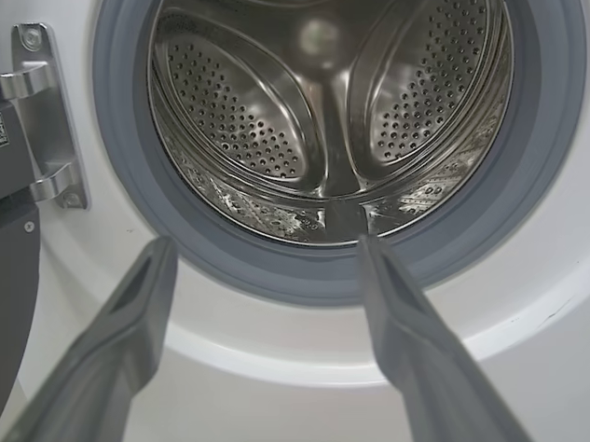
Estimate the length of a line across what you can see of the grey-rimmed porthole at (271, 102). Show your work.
True size ≈ 33.9 cm
Edge pixels: (96, 102), (580, 102)
Size in pixels = 580 − 96 = 484 px
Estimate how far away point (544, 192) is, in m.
0.35
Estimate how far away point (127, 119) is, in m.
0.35
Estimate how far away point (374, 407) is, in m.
0.45
